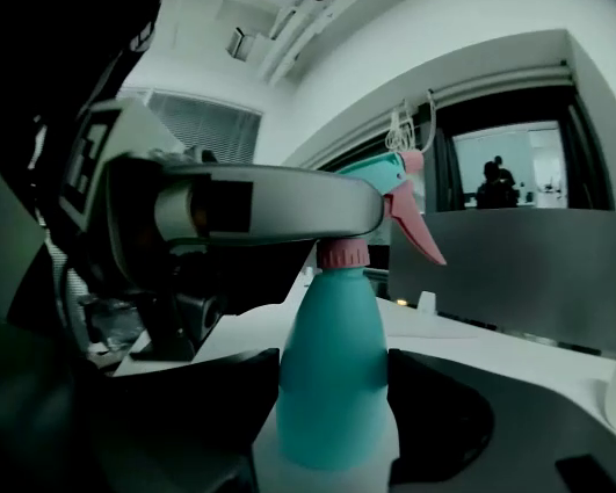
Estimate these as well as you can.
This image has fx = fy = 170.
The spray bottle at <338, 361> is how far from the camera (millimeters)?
approximately 64 millimeters
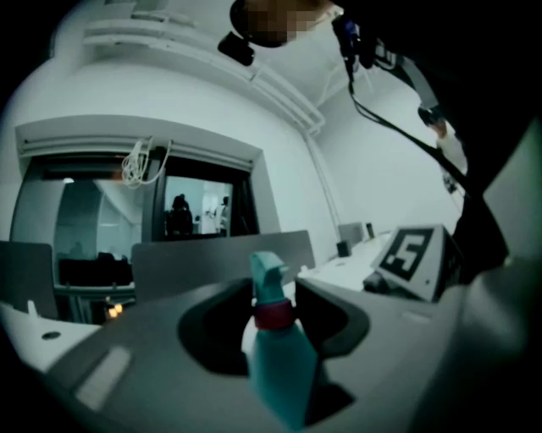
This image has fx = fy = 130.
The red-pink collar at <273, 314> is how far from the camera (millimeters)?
approximately 77 millimeters
